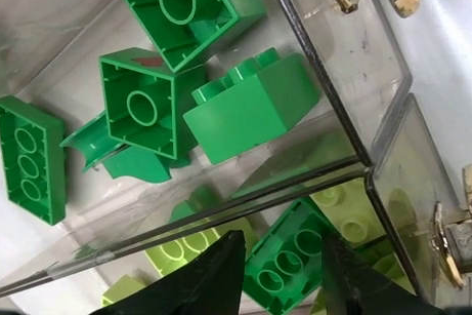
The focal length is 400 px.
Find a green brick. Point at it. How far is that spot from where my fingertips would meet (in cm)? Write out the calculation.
Where the fingertips would meet: pixel (280, 241), depth ≈ 14.9 cm
Green brick: pixel (30, 132), depth ≈ 18.9 cm
Ahead = object depth − fingertip depth = 18.9 − 14.9 = 4.0 cm
Right of the fingertips ≈ -12.1 cm
Down from the fingertips ≈ -4.7 cm
Distance = √(ahead² + right² + down²) = √(4.0² + (-12.1)² + (-4.7)²) = 13.6 cm
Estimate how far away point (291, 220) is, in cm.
15.3
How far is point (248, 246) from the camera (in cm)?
16.9
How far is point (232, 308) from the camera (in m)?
0.132
